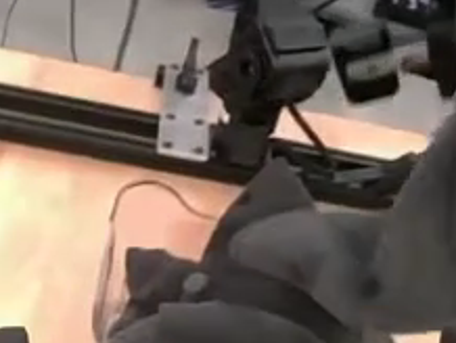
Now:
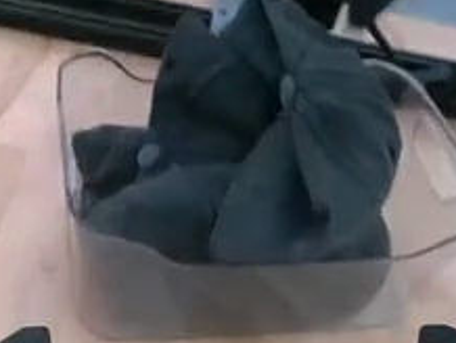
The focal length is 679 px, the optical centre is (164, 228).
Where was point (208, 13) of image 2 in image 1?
[156, 117]
